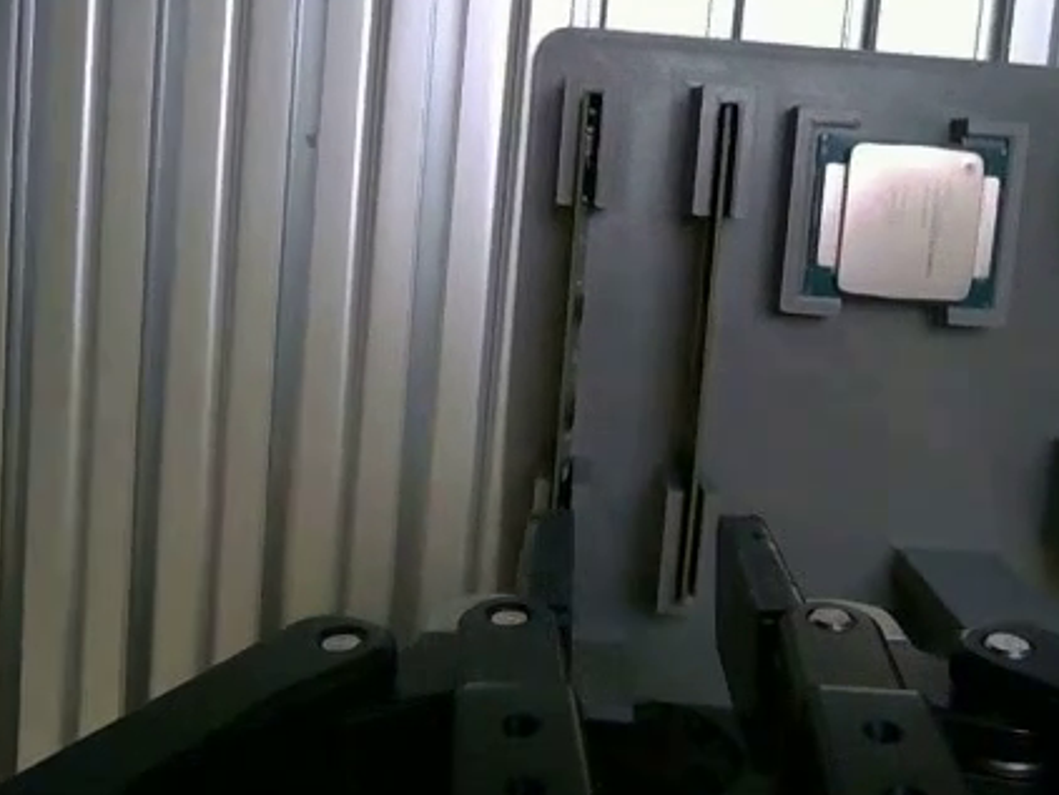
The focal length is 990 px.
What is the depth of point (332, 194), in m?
0.291
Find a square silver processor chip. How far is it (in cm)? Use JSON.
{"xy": [909, 221], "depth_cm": 27.1}
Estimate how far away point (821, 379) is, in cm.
28.8
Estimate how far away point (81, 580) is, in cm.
29.7
